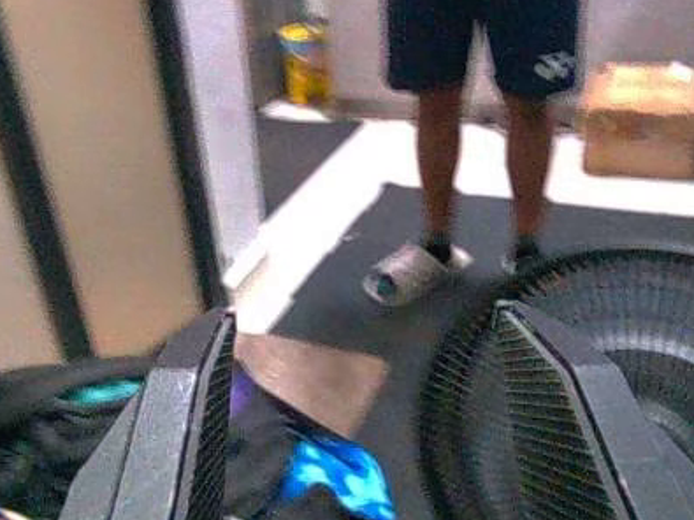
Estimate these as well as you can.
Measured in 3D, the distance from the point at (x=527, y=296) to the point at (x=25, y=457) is 365 mm.
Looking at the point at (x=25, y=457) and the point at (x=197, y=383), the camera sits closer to the point at (x=197, y=383).
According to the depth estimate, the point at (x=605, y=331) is 517 mm from the camera.
